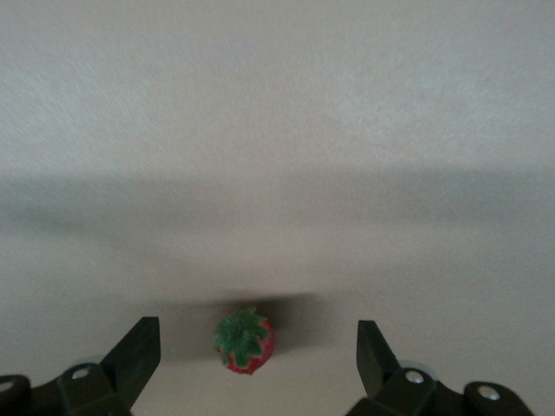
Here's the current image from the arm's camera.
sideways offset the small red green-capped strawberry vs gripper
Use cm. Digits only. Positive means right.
-0.7
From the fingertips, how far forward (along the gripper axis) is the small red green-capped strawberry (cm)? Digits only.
0.8
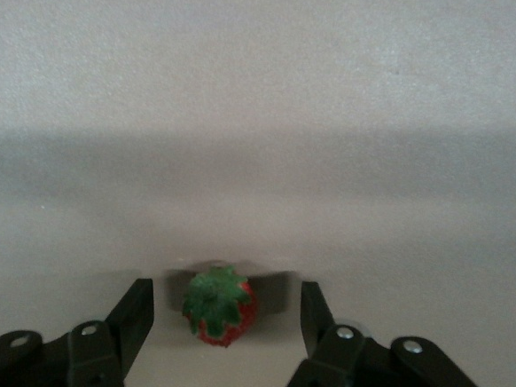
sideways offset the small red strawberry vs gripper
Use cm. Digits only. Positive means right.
-0.1
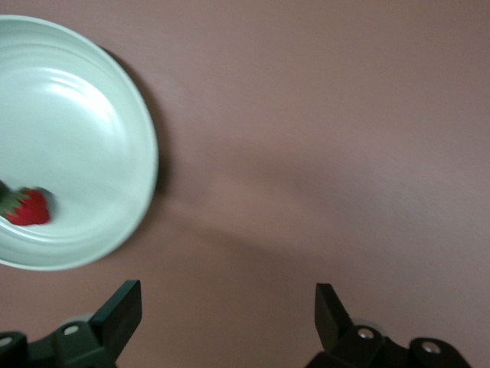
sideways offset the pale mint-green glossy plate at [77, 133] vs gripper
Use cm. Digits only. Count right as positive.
-13.5
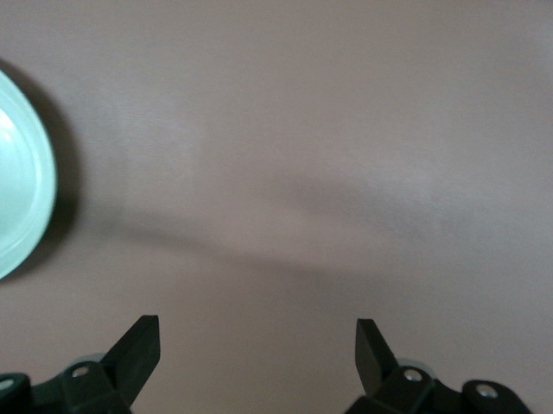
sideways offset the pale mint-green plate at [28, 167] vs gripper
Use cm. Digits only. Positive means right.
-19.3
